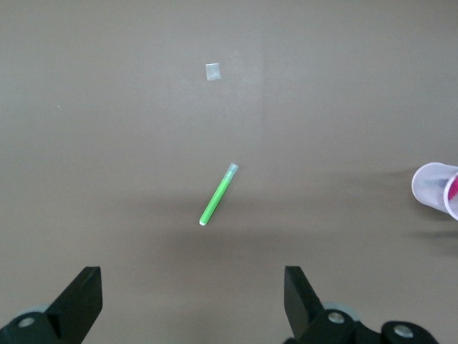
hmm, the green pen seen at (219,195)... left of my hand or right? Right.
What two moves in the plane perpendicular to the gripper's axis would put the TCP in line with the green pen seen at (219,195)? Right 21 millimetres / down 50 millimetres.
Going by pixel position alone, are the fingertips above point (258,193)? No.
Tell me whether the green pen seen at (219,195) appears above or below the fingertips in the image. Above.
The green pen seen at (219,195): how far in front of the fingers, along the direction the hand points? 419 millimetres.
